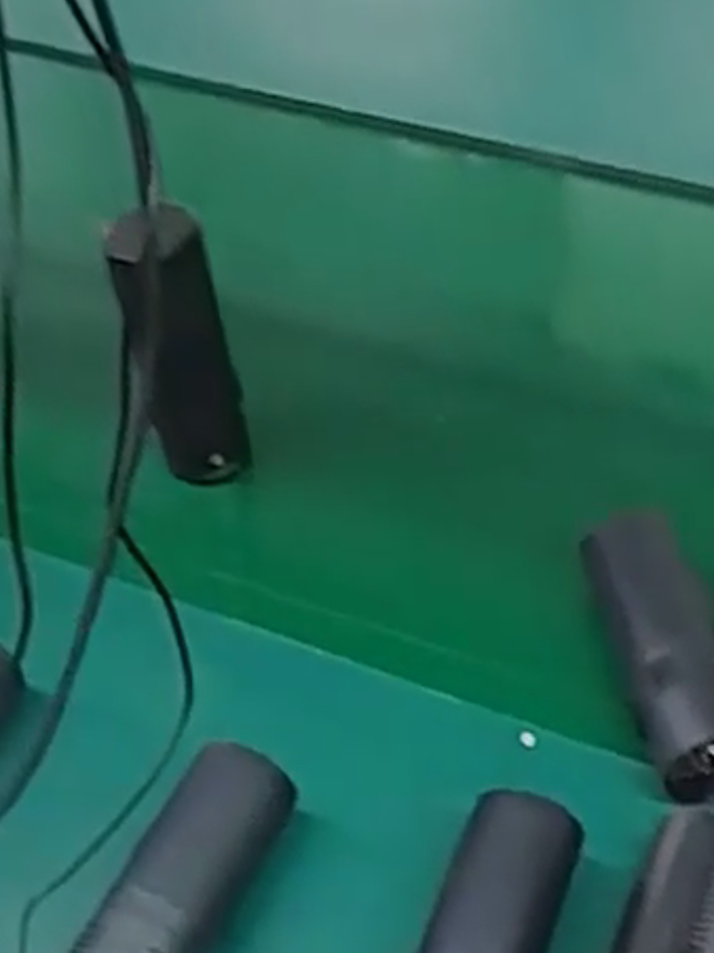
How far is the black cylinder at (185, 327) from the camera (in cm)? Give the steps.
Opposite edges: (134, 209), (204, 485)
Real size ≈ 16.2 cm
Size in pixels = √((204 - 134)² + (485 - 209)²) = 285 px
Focal length ≈ 1350 px
Distance from the camera = focal length × real size / size in pixels = 1350 × 16.2 / 285 = 76.7 cm
